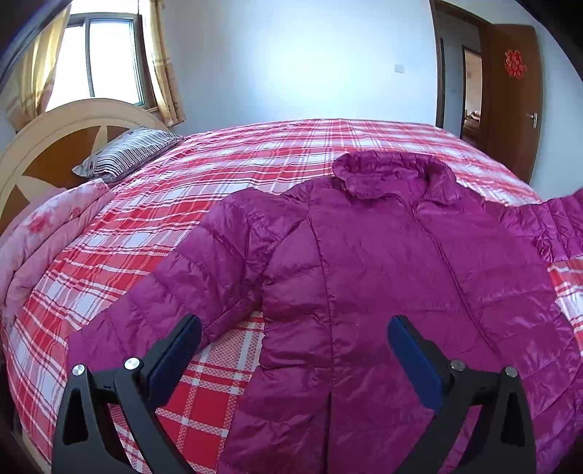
<question>At which pixel can you see the jacket, and how far away, in m?</question>
<answer>x=382, y=261, 0.21 meters</answer>
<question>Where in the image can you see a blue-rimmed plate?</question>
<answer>no blue-rimmed plate in view</answer>
<question>How far from the camera would you say the spot at x=189, y=124 is? Round it.</question>
<answer>1.89 meters</answer>
